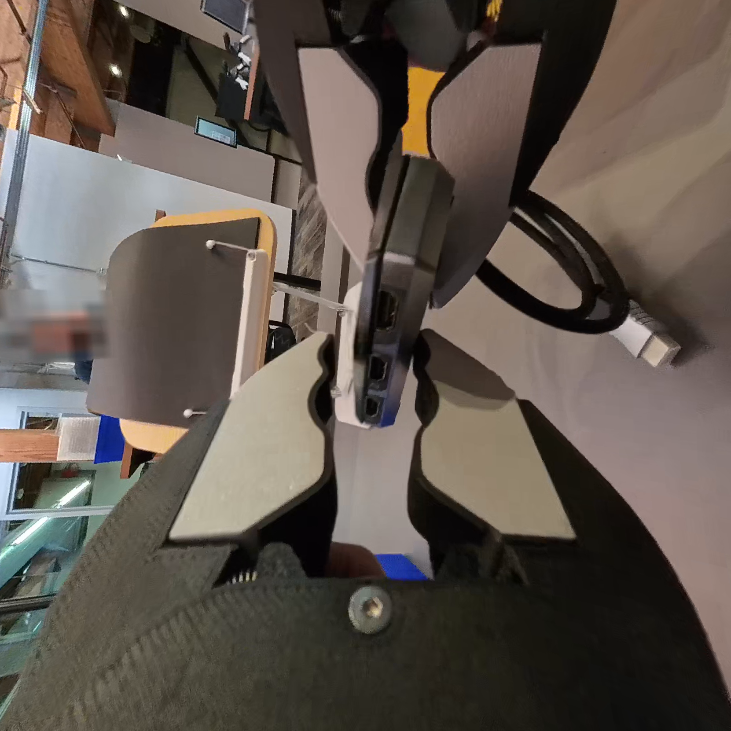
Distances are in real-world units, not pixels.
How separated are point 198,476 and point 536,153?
120mm

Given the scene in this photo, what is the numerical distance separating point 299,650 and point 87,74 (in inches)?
298.74

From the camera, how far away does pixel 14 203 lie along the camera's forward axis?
12.163 feet

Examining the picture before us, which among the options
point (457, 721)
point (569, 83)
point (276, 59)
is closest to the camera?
point (457, 721)

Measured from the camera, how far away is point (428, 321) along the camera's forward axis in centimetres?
38.5

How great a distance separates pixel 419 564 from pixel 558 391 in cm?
23.1

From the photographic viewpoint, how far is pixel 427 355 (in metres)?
0.111

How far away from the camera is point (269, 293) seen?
45.9 cm

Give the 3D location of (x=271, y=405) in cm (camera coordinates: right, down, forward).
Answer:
(-2.4, 1.0, 9.2)

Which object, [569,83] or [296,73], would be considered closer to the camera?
[569,83]

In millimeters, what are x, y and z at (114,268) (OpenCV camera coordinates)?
(-426, -166, 613)

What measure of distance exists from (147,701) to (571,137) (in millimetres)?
327

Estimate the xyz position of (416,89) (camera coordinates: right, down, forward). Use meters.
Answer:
(0.046, -0.248, 0.316)

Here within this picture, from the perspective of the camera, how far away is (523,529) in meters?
0.062

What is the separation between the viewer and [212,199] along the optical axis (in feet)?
15.016

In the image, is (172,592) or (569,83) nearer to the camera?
(172,592)

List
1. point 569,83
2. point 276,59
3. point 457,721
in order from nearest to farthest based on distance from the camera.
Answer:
point 457,721, point 569,83, point 276,59

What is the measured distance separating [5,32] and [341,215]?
582.8 cm

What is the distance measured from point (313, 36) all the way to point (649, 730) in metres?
0.156

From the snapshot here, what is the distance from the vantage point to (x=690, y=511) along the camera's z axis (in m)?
0.163

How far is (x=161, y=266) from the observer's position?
52.7 centimetres

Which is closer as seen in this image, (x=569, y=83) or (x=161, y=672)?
(x=161, y=672)

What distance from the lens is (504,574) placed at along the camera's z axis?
0.062 m
